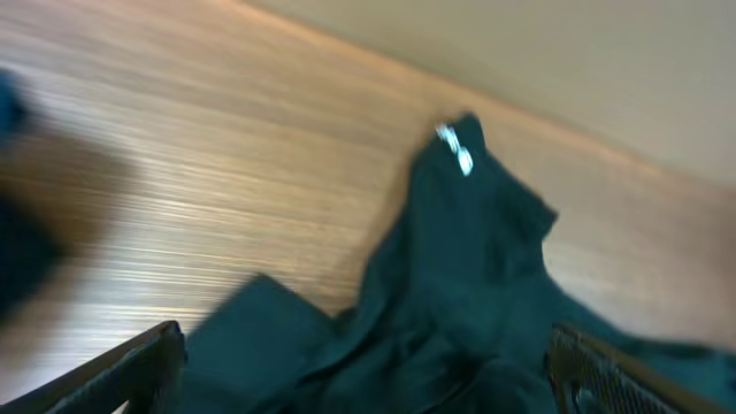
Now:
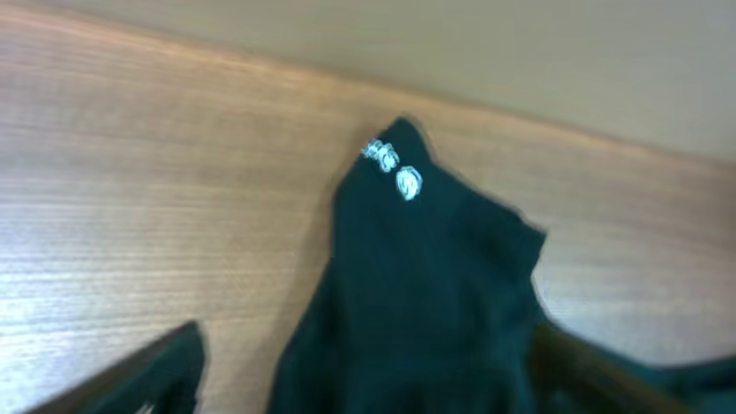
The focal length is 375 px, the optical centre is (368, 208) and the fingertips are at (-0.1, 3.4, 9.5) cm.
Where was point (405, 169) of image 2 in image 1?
[464, 151]
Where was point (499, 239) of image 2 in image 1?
[524, 213]
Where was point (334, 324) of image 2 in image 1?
[402, 247]
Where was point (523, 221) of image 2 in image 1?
[543, 203]
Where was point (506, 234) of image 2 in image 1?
[529, 210]
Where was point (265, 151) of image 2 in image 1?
[369, 122]
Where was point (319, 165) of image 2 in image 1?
[403, 137]
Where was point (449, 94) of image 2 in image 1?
[504, 97]
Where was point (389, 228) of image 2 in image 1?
[446, 190]
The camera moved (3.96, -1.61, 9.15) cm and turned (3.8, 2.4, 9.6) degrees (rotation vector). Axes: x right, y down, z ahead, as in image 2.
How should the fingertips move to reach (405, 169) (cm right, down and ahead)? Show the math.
In image 1: (464, 151)
Lens distortion: small
Without the rotation = (464, 151) rotated by (-3.8, -2.4, -9.6) degrees = (438, 163)
Disparity in x = 438 - 405 = 33 px
Pixels from centre = 438 - 368 = 70 px
Depth = (focal length × move right - pixels from centre × move ahead) / disparity = (375 × 3.96 - 70 × 9.15) / 33 = (1485 - 640.5) / 33 = 844.5 / 33 = 25.6 cm
Right of the camera = (x - centre x) × depth / focal length = (405 - 368) × 25.6 / 375 = 2.5 cm
Down from the camera = (y - centre y) × depth / focal length = (169 - 208) × 25.6 / 375 = -2.7 cm
Offset = (right, down, depth) - fingertips = (2.5, -2.7, 25.6) - (-0.1, 3.4, 9.5) = (2.6, -6.1, 16.1) cm
Is that point where the fingertips would close? no
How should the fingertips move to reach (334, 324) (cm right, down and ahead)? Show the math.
In image 1: (402, 247)
Lens distortion: small
Without the rotation = (402, 247) rotated by (-3.8, -2.4, -9.6) degrees = (395, 267)
Disparity in x = 395 - 334 = 61 px
Pixels from centre = 395 - 368 = 27 px
Depth = (focal length × move right - pixels from centre × move ahead) / disparity = (375 × 3.96 - 27 × 9.15) / 61 = (1485 - 247.05) / 61 = 1237.95 / 61 = 20.3 cm
Right of the camera = (x - centre x) × depth / focal length = (334 - 368) × 20.3 / 375 = -1.8 cm
Down from the camera = (y - centre y) × depth / focal length = (324 - 208) × 20.3 / 375 = 6.3 cm
Offset = (right, down, depth) - fingertips = (-1.8, 6.3, 20.3) - (-0.1, 3.4, 9.5) = (-1.7, 2.9, 10.8) cm
Is that point where the fingertips would close? no
